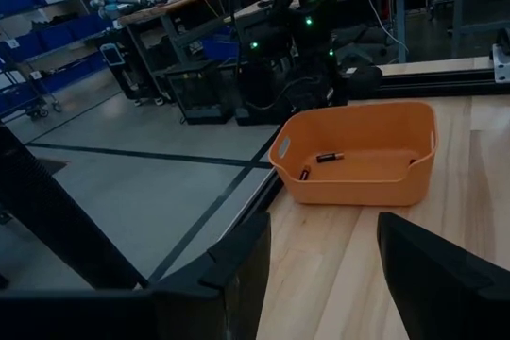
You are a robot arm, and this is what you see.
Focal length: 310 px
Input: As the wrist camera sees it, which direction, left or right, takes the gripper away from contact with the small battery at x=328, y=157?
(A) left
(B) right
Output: A
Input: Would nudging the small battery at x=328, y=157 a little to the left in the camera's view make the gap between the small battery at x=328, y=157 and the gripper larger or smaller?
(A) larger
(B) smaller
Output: B
